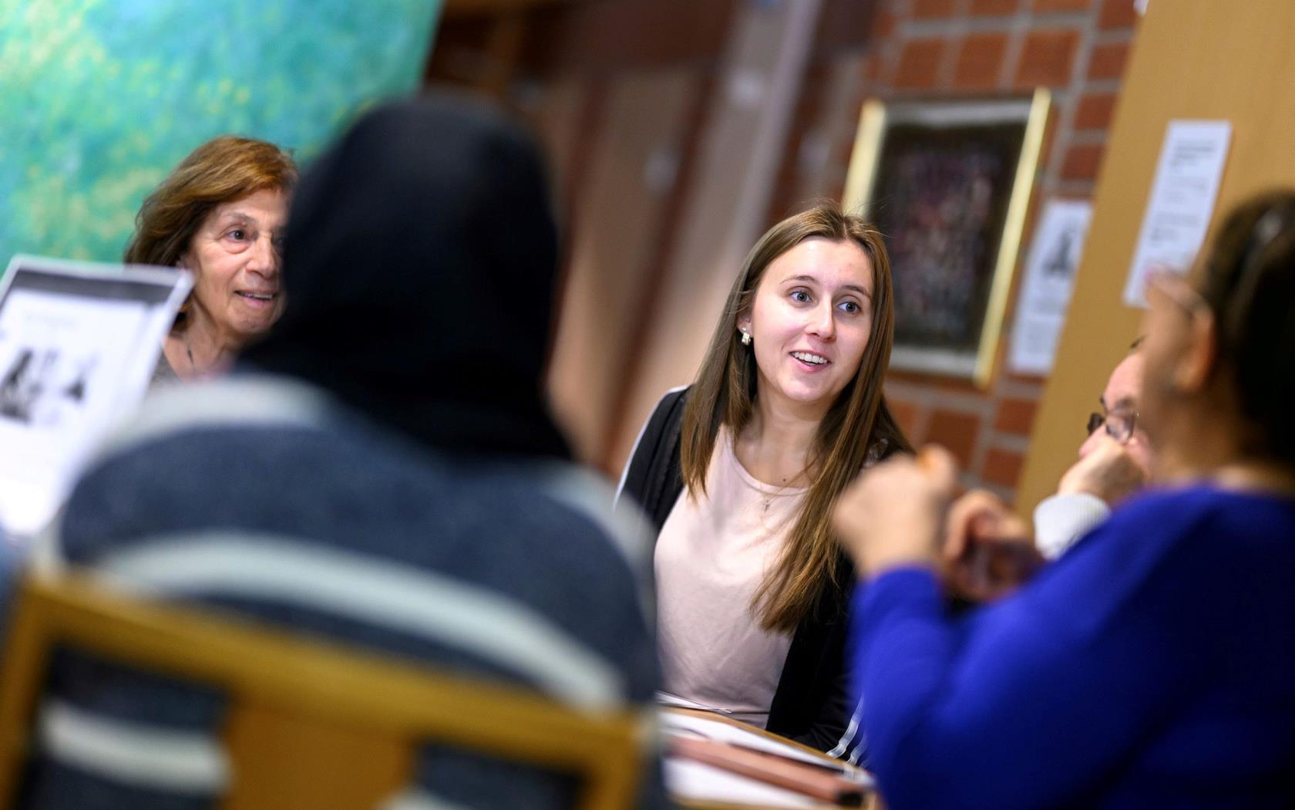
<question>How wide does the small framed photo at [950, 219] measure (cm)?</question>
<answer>33.1 cm.</answer>
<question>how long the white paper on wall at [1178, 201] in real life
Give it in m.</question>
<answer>0.279 m.</answer>
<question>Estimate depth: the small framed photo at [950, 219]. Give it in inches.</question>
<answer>150.2 in.</answer>
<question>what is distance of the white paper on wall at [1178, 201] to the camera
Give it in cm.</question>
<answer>294.9 cm.</answer>
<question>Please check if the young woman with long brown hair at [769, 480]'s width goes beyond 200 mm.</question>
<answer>Yes.</answer>
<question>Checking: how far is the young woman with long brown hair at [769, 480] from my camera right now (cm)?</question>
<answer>272.2 cm.</answer>
